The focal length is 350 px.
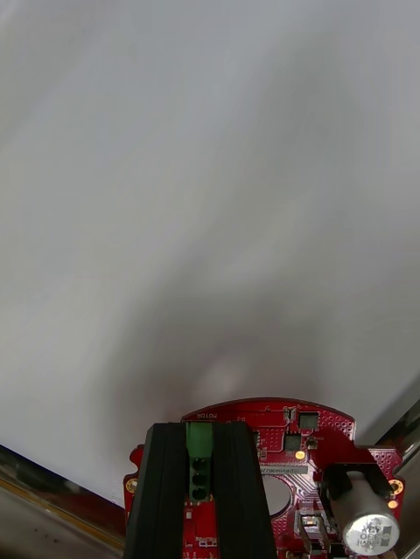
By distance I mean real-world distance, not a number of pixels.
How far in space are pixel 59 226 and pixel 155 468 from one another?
0.078m

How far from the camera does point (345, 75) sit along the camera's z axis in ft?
0.373

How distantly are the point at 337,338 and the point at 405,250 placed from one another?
4.3cm

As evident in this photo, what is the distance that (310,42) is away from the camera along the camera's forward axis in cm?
11.0

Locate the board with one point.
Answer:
(306, 436)

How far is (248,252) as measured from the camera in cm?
12.3

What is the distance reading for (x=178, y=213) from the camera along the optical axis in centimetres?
11.6

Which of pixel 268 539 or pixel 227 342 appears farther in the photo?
pixel 227 342

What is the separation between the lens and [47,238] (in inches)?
4.42

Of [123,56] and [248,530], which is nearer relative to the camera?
[248,530]

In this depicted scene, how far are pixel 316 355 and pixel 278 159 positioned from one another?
7.7 centimetres

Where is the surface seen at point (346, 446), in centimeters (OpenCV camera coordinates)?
(5.2, 6.3, 12.1)

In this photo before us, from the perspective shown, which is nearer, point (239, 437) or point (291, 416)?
point (239, 437)

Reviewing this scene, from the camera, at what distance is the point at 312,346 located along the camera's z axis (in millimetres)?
135

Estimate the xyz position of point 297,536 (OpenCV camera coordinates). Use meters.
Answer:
(0.033, 0.093, 0.118)

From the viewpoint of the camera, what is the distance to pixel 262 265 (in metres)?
0.124

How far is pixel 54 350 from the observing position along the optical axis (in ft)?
0.395

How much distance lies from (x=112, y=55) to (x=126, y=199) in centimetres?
4.3
